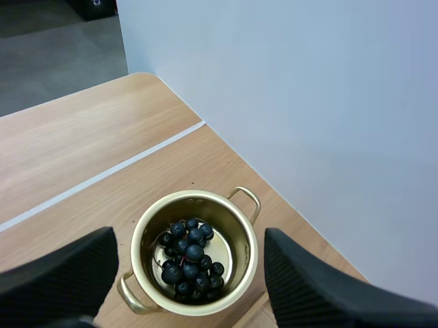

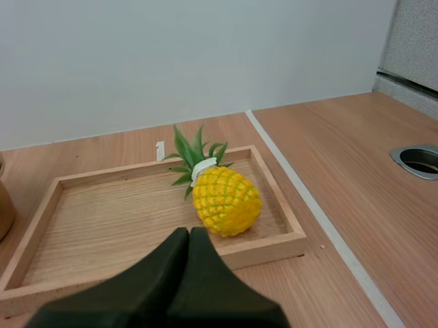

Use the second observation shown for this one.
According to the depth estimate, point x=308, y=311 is 8.0 in from the camera.
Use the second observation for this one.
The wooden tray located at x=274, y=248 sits 9.0 in from the camera.
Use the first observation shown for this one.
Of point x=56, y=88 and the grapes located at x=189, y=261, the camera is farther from point x=56, y=88.
